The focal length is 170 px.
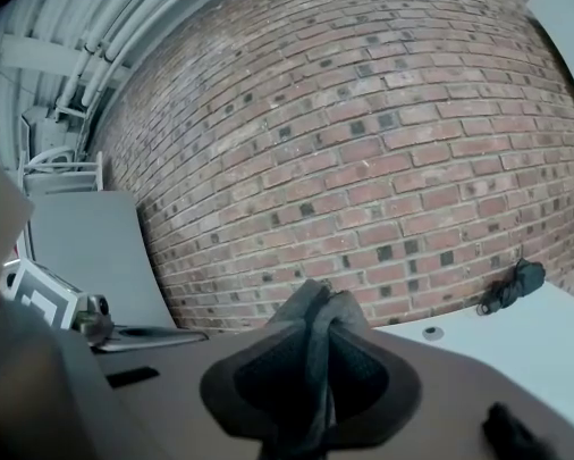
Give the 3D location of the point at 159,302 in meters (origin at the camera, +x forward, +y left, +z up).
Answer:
(0.720, 0.635, -0.341)

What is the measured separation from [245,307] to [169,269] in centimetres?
46.3

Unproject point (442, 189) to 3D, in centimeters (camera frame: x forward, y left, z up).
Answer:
(33.6, -40.5, 11.5)

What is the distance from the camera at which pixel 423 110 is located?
12.65 inches

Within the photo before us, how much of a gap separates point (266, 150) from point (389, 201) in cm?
38.8

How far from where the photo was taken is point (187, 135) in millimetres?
616

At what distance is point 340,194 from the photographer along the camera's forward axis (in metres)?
0.442

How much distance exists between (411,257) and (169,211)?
93.5 cm

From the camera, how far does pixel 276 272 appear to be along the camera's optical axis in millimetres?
551

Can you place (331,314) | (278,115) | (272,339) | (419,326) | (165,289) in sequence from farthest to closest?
1. (165,289)
2. (278,115)
3. (419,326)
4. (331,314)
5. (272,339)

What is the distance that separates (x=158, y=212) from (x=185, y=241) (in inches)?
9.24

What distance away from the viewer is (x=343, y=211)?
1.463 feet

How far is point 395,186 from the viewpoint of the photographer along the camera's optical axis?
38.5 cm

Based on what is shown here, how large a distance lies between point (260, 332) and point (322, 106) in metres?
0.540

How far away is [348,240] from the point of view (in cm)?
45.1

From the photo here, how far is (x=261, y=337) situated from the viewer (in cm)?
7.7

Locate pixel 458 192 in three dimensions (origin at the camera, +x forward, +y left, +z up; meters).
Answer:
(0.318, -0.452, 0.109)

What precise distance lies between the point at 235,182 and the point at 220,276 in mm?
358

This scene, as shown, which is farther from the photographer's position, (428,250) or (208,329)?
(208,329)

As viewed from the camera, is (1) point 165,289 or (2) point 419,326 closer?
(2) point 419,326

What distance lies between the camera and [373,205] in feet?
1.359

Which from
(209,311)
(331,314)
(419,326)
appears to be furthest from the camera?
(209,311)

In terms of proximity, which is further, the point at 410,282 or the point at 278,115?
the point at 278,115
